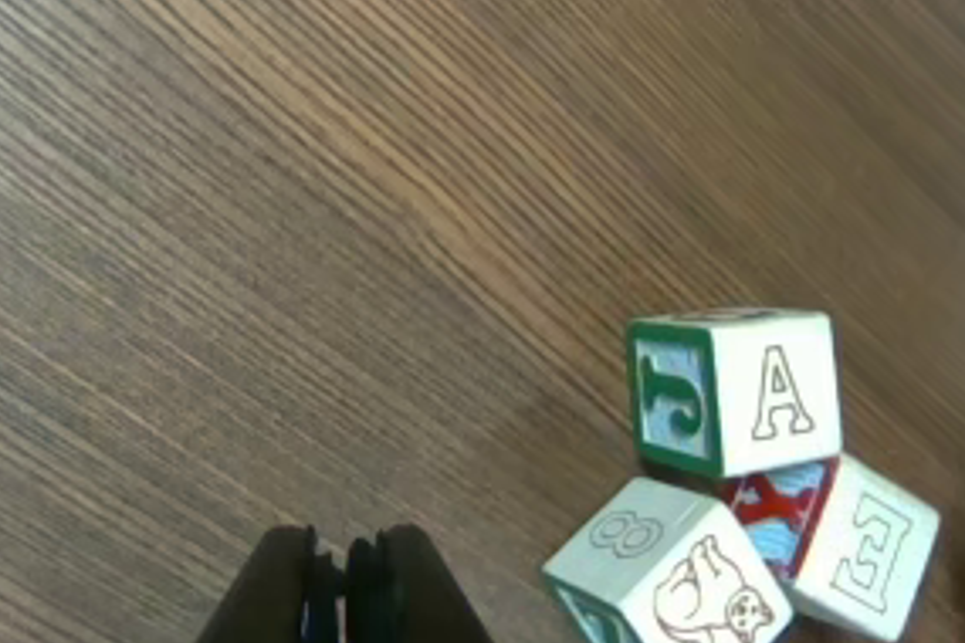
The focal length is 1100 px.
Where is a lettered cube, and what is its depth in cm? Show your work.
Location: (736, 367)
Edge pixels: (636, 401), (838, 384)
Apparent size = sqrt((838 - 636)**2 + (401 - 384)**2) = 203 px
True size ~ 4.1 cm
Distance = focal length * true size / apparent size = 1100 * 4.1 / 203 = 22.2 cm
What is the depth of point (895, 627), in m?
0.23
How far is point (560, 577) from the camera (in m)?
0.22
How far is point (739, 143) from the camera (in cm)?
25.7
